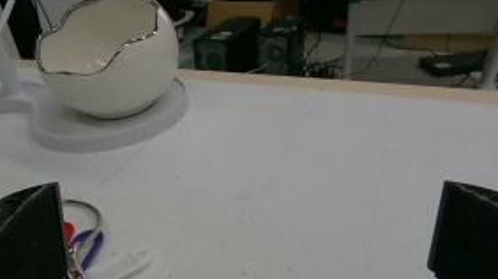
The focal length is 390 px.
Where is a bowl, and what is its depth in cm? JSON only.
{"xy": [122, 30], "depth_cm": 40.4}
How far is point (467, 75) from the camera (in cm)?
186.9
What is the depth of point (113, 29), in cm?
40.6
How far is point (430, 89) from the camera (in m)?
0.393
